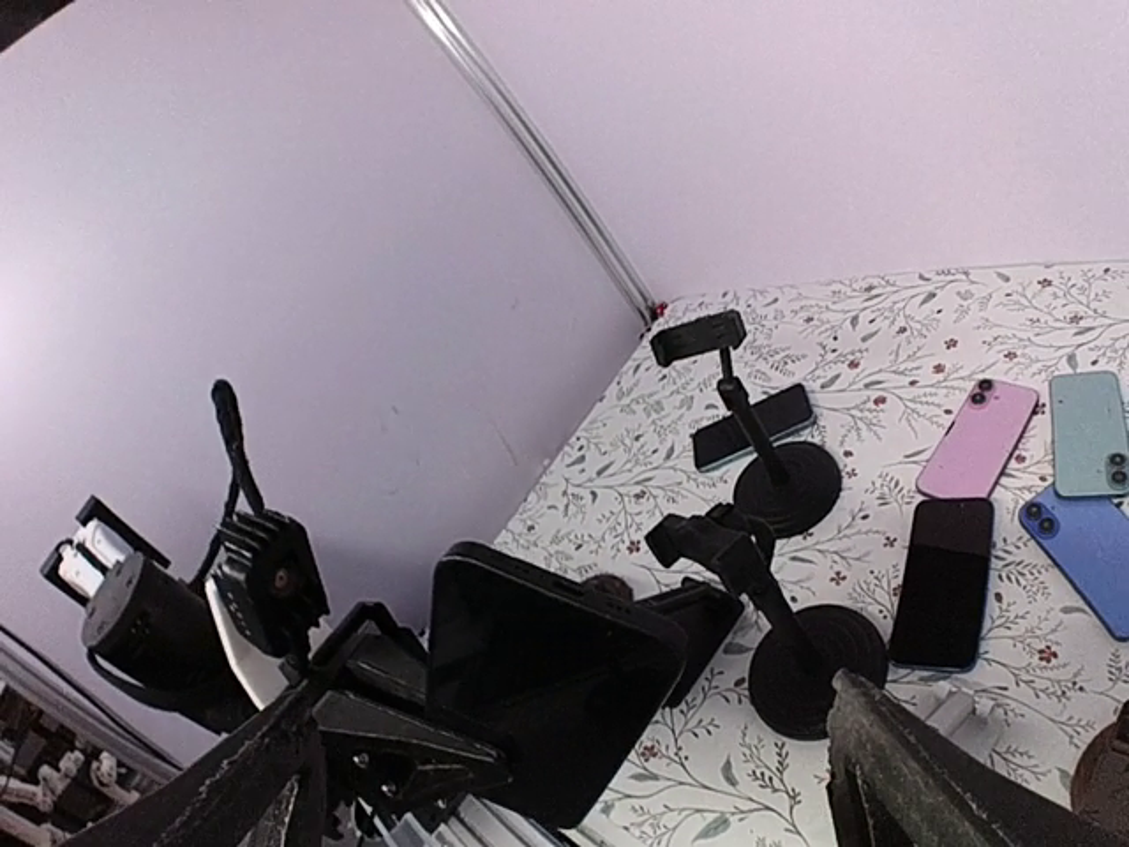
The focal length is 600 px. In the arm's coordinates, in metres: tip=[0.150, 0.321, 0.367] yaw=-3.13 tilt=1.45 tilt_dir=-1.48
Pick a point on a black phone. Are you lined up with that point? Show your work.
Black phone: pixel (554, 671)
Where the gripper would land, going straight down: below the image
Gap right in the image ≈ -0.035 m
Gap up in the image ≈ 0.046 m
Image right, in the arm's axes = (cos(yaw), sin(yaw)) = (cos(-3.13), sin(-3.13)) = (-1.000, -0.012)
Image up, in the arm's axes = (-sin(yaw), cos(yaw)) = (0.012, -1.000)
Move = gap right × image right + gap up × image up = -0.035 × (-1.000, -0.012) + 0.046 × (0.012, -1.000) = (0.036, -0.046) m
Goal = tip + move = (0.150, 0.321) + (0.036, -0.046) = (0.186, 0.275) m
Length of the move = √(0.036² + (-0.046)²) = 0.058 m
Lined up (within 0.02 m)? 0.058 ≥ 0.02, so no
